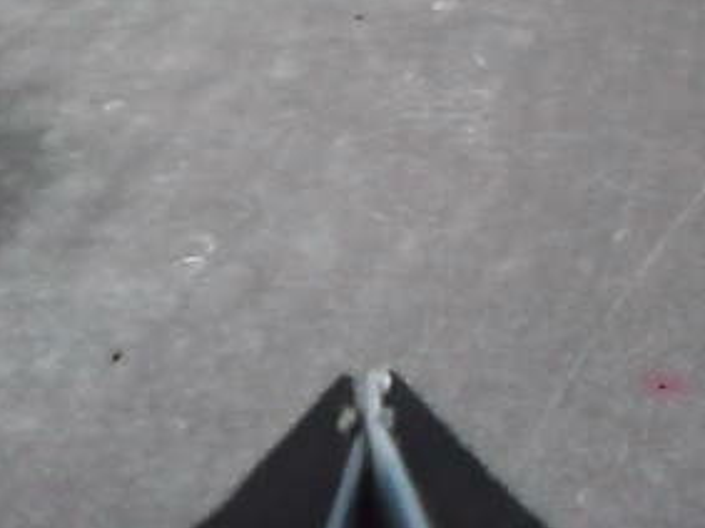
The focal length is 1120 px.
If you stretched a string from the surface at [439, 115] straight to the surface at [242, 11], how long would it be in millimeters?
~154 millimetres
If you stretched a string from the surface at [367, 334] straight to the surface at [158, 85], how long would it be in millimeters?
~202 millimetres
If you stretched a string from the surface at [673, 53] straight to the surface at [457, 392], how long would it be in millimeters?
~208 millimetres
